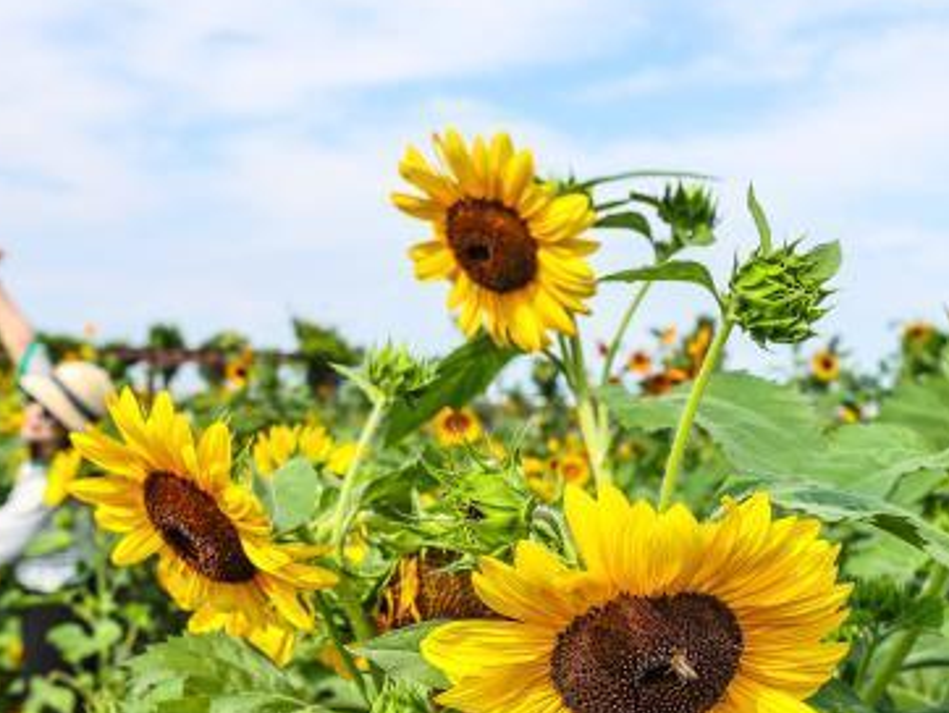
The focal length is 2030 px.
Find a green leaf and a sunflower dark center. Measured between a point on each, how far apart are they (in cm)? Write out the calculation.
Green leaf: at (905, 533), depth ≈ 80.0 cm
Sunflower dark center: at (646, 661), depth ≈ 77.8 cm
Difference in the image plane ≈ 11.4 cm
Depth difference = 80.0 - 77.8 = 2.2 cm
Total distance = √(difference in the image plane² + depth difference²) = √(11.4² + 2.2²) = 11.6 cm
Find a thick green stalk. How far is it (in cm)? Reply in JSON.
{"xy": [942, 572], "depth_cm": 96.4}
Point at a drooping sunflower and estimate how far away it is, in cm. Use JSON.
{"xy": [648, 661], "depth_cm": 77.7}
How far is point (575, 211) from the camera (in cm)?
104.2
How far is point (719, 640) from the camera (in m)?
0.787
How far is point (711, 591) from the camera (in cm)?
78.1
